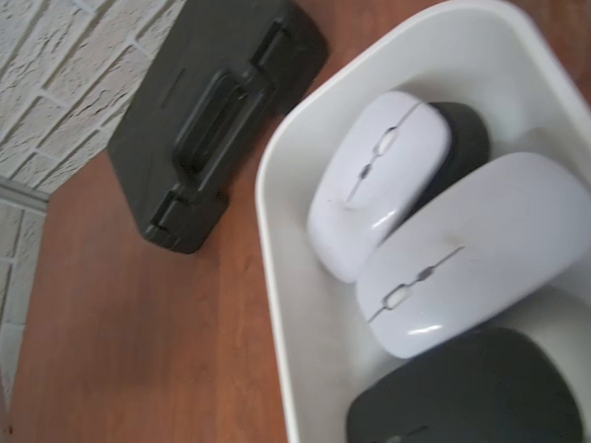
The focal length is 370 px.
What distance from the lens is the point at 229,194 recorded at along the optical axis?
372 millimetres

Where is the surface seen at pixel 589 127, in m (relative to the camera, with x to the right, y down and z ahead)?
(0.106, -0.031, 0.144)

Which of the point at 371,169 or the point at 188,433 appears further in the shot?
the point at 188,433

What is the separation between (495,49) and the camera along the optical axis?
0.198 m

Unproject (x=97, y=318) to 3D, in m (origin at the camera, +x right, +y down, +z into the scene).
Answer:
(-0.255, 0.117, 0.460)

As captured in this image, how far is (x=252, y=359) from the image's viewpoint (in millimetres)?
292

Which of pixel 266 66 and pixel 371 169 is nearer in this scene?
pixel 371 169

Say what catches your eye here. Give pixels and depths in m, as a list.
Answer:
- black mouse (470, 417): 0.147 m

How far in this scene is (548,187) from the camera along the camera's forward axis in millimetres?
162

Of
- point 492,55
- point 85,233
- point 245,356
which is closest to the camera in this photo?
point 492,55

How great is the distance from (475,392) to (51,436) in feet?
1.717

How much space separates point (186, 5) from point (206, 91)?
0.476ft

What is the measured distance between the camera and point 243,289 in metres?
0.321

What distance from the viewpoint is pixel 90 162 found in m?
0.629

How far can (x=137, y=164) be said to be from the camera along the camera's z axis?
380 millimetres

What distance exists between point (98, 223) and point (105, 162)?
10.1 centimetres

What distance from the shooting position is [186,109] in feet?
1.134

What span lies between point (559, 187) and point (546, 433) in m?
0.090
